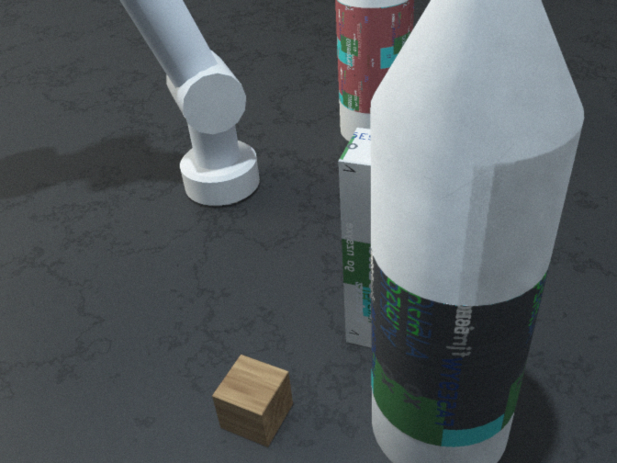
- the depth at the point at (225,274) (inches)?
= 21.4
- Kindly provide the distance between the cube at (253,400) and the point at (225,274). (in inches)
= 6.5
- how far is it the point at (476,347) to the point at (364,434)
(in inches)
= 5.5
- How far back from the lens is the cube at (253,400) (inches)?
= 15.7
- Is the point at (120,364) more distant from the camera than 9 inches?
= yes
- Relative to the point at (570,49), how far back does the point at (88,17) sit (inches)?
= 8.3
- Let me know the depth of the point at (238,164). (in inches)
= 24.0
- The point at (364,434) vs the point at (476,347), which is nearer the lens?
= point at (476,347)
